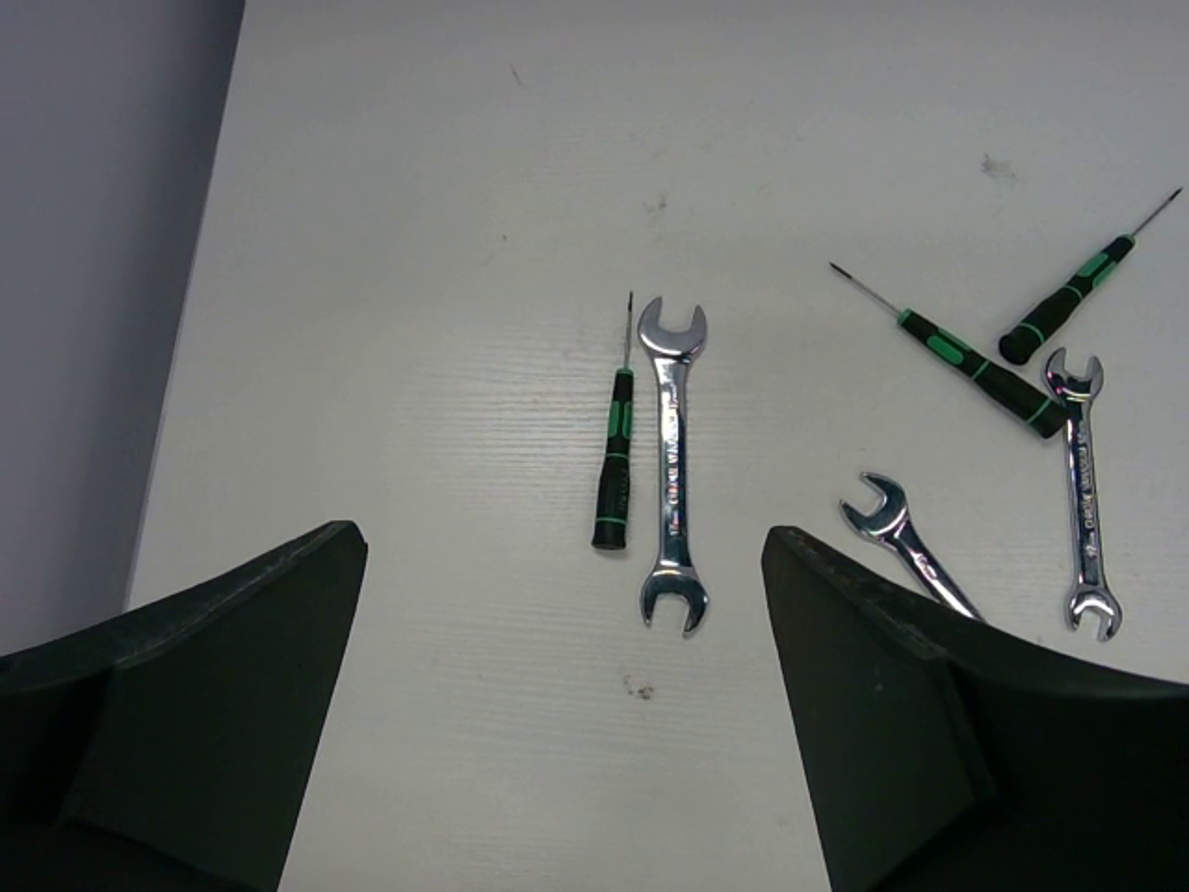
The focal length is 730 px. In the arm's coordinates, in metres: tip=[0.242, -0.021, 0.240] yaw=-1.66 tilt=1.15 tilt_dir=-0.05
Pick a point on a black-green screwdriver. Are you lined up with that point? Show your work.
Black-green screwdriver: pixel (615, 456)
Where the gripper would land if lowered straight down: (608, 610)
Gap right in the image ≈ 0.004 m
Gap up in the image ≈ 0.079 m
Image right, in the arm's axes = (cos(yaw), sin(yaw)) = (cos(-1.66), sin(-1.66)) = (-0.089, -0.996)
Image up, in the arm's axes = (-sin(yaw), cos(yaw)) = (0.996, -0.089)
Move = gap right · image right + gap up · image up = 0.004 · (-0.089, -0.996) + 0.079 · (0.996, -0.089) = (0.078, -0.011) m
New position = tip + move = (0.242, -0.021) + (0.078, -0.011) = (0.320, -0.032) m
Length of the move = √(0.078² + (-0.011)²) = 0.079 m
Lined up (within 0.02 m)? 0.079 ≥ 0.02, so no
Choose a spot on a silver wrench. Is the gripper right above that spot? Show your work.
Silver wrench: pixel (669, 463)
Where the gripper would land if lowered straight down: (608, 610)
Gap right in the image ≈ 0.032 m
Gap up in the image ≈ 0.076 m
Image right, in the arm's axes = (cos(yaw), sin(yaw)) = (cos(-1.66), sin(-1.66)) = (-0.089, -0.996)
Image up, in the arm's axes = (-sin(yaw), cos(yaw)) = (0.996, -0.089)
Move = gap right · image right + gap up · image up = 0.032 · (-0.089, -0.996) + 0.076 · (0.996, -0.089) = (0.073, -0.039) m
New position = tip + move = (0.242, -0.021) + (0.073, -0.039) = (0.315, -0.060) m
Length of the move = √(0.073² + (-0.039)²) = 0.083 m
Lined up (within 0.02 m)? 0.083 ≥ 0.02, so no
